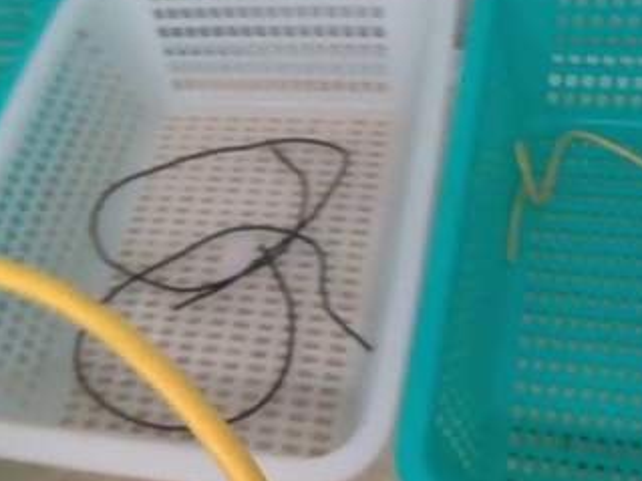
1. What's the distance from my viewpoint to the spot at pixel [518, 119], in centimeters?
52.6 cm
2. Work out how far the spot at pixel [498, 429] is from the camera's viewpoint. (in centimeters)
43.2 cm
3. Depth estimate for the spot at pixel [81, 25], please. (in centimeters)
55.2 cm
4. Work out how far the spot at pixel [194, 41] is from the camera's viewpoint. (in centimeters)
58.4 cm
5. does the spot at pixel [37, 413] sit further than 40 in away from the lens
No
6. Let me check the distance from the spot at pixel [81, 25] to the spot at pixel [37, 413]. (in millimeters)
263 mm
